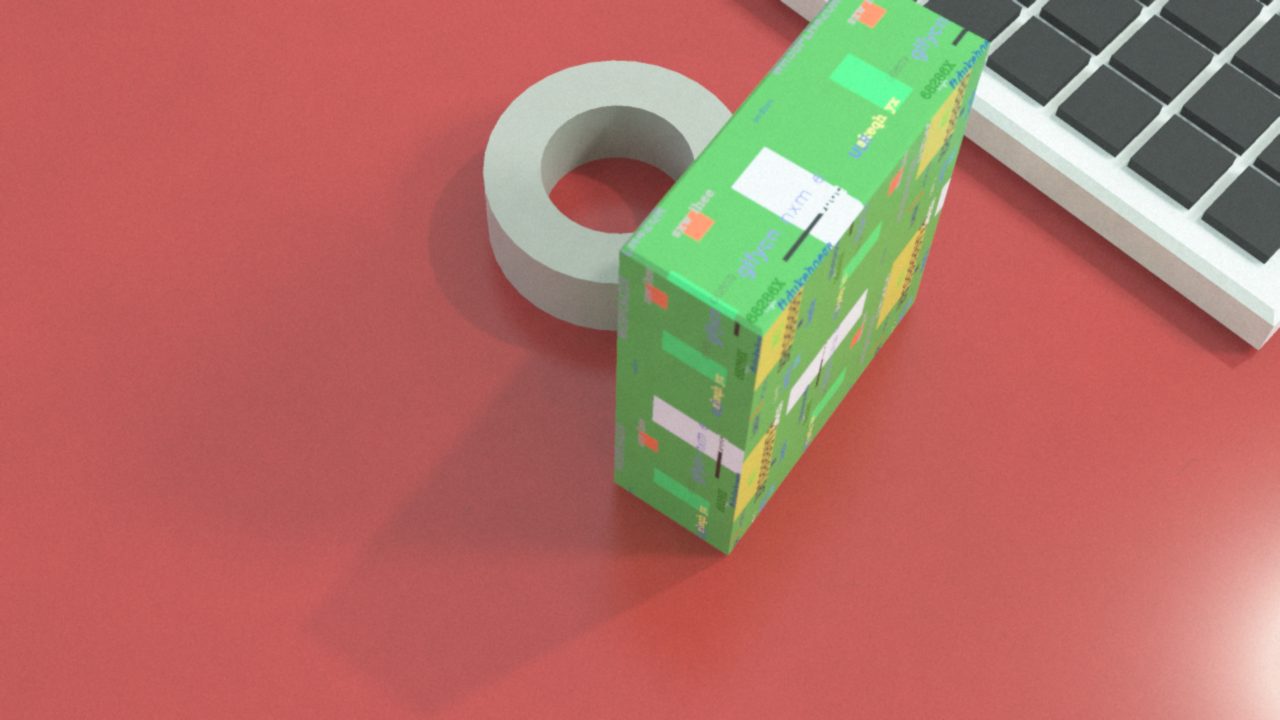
Input: Report the depth value at the surface at (1126, 116).
Output: Its depth is about 39.9 cm.
Input: Need depth of the box located at (785, 259) from the camera.
Output: The box located at (785, 259) sits about 29.6 cm away.
Input: Which would the camera see as farther away: the surface at (448, 497) or the surface at (939, 125)?
Output: Farther: the surface at (448, 497)
Input: How far is it from the box located at (785, 259) over to the surface at (791, 456)?
Output: Around 8.0 cm.
Input: What's the z-distance of the surface at (822, 16) from the camera?
Output: The depth is 32.0 cm.
Input: From this vantage point, how far off is the surface at (1026, 479)?
Output: I'd estimate 37.6 cm.
Input: distance from camera to the surface at (791, 456)?
Output: Looks like 36.8 cm.
